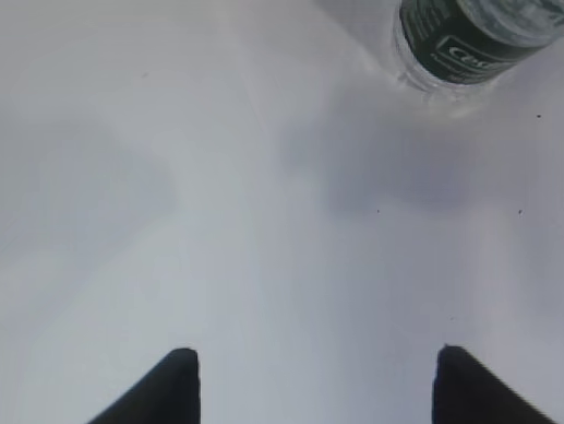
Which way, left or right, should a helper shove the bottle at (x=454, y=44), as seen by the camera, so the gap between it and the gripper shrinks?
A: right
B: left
B
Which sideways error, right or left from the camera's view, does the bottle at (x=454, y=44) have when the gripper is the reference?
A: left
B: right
B
